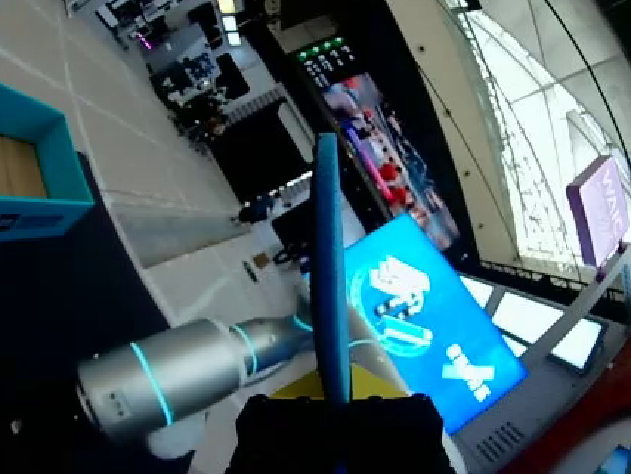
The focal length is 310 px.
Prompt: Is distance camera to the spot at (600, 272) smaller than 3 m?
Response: Yes

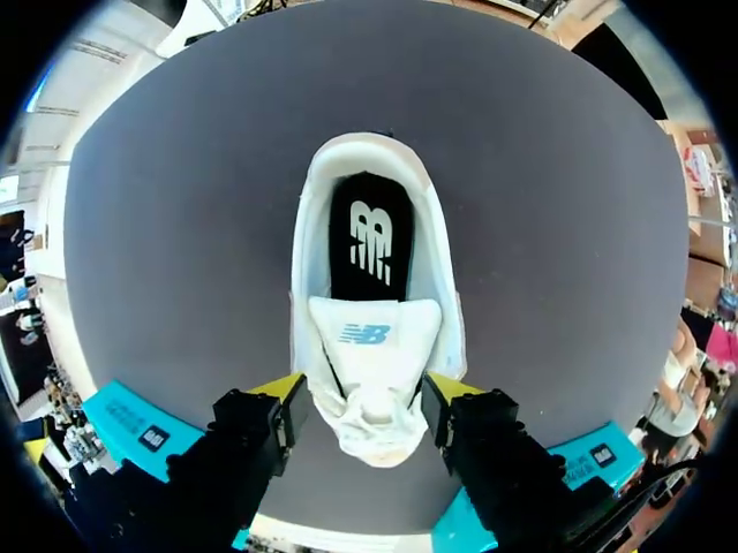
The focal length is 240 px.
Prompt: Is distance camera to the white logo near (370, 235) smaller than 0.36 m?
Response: Yes

